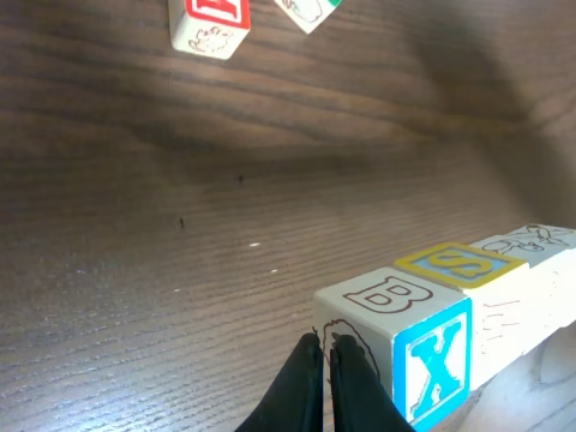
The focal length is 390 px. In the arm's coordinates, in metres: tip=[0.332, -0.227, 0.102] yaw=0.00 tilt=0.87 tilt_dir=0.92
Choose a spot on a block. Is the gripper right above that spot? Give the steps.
Block: pixel (210, 23)
Going straight down, the gripper lands at: (191, 324)
Gap right in the picture ≈ -0.012 m, after correcting for the viewing angle (in raw pixels, the point is right of the landing spot)
Gap up in the picture ≈ 0.135 m
Picture right, in the arm's axes = (cos(yaw), sin(yaw)) = (cos(0.00), sin(0.00)) = (1.000, 0.000)
Picture up, in the arm's axes = (-sin(yaw), cos(yaw)) = (0.000, 1.000)
Move = gap right * picture right + gap up * picture up = -0.012 * (1.000, 0.000) + 0.135 * (0.000, 1.000) = (-0.012, 0.135) m
Target = tip + move = (0.332, -0.227) + (-0.012, 0.135) = (0.320, -0.092) m
Length of the move = sqrt((-0.012)^2 + 0.135^2) = 0.136 m
Lined up (within 0.02 m)? 0.136 >= 0.02, so no
